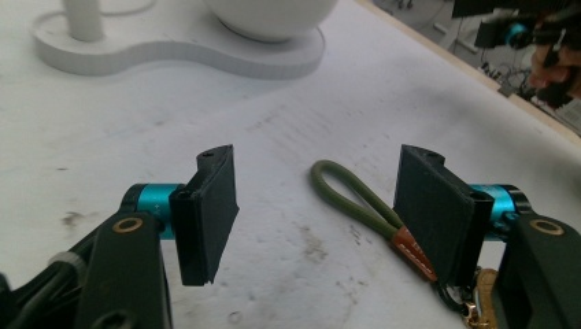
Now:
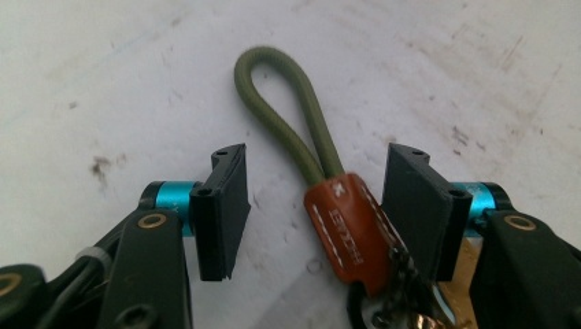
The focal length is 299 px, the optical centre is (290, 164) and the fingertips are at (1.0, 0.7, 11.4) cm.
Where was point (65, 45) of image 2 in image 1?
[67, 125]
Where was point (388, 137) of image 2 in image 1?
[304, 227]
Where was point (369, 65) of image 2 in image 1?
[296, 174]
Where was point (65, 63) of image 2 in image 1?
[63, 138]
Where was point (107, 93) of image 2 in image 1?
[93, 165]
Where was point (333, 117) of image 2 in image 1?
[265, 206]
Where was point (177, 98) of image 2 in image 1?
[149, 176]
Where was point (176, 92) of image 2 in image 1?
[149, 172]
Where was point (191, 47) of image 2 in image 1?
[167, 142]
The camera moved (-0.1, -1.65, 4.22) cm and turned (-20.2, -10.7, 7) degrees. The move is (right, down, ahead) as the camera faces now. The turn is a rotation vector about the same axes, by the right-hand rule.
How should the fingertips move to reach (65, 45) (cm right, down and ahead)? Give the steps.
Match in image 1: (67, 125)
Lens distortion: small
Corrected for the turn = (67, 125) rotated by (20.2, 10.7, -7) degrees = (119, 45)
Parallax in x = 119 - 65 = 54 px
Pixels from centre = 119 - 290 = -171 px
Depth = (focal length * move right - pixels from centre * move ahead) / parallax = (299 * (-0.1) - (-171) * 4.22) / 54 = (-29.9 - (-721.62)) / 54 = 691.72 / 54 = 12.8 cm
Right of the camera: about -9.8 cm
Down from the camera: about -5.2 cm
From the fingertips = (right, down, depth) - fingertips = (-9.8, -5.2, 12.8) - (1.0, 0.7, 11.4) = (-10.8, -5.9, 1.4) cm
Between the fingers? no
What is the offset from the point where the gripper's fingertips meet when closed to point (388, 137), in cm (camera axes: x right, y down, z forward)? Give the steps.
Match in image 1: (304, 227)
Lens distortion: small
Corrected for the turn = (304, 227) rotated by (20.2, 10.7, -7) degrees = (362, 115)
Parallax in x = 362 - 388 = -26 px
Pixels from centre = 362 - 290 = 72 px
Depth = (focal length * move right - pixels from centre * move ahead) / parallax = (299 * (-0.1) - 72 * 4.22) / (-26) = (-29.9 - 303.84) / (-26) = -333.74 / (-26) = 12.8 cm
Right of the camera = (x - centre x) * depth / focal length = (388 - 290) * 12.8 / 299 = 4.2 cm
Down from the camera = (y - centre y) * depth / focal length = (137 - 164) * 12.8 / 299 = -1.2 cm
From the fingertips = (right, down, depth) - fingertips = (4.2, -1.2, 12.8) - (1.0, 0.7, 11.4) = (3.2, -1.9, 1.4) cm
Between the fingers? no
